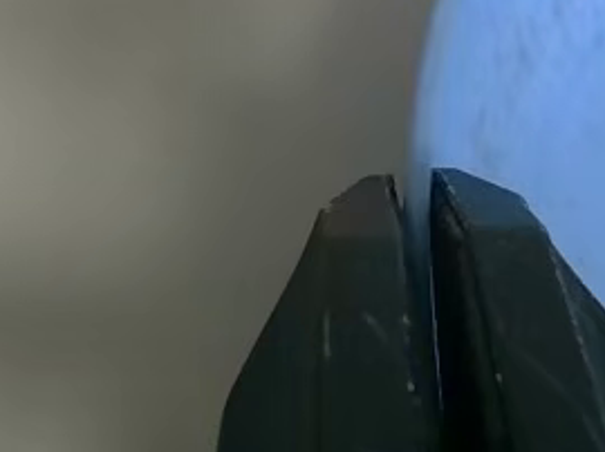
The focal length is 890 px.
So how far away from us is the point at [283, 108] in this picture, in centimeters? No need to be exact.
Approx. 13 centimeters

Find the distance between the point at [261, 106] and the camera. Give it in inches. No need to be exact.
Approx. 5 inches

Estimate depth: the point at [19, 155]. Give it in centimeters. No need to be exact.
Approx. 13 centimeters

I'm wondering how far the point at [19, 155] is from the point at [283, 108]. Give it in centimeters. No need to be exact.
Approx. 4 centimeters

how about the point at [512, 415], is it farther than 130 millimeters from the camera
Nope

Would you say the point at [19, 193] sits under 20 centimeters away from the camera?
Yep

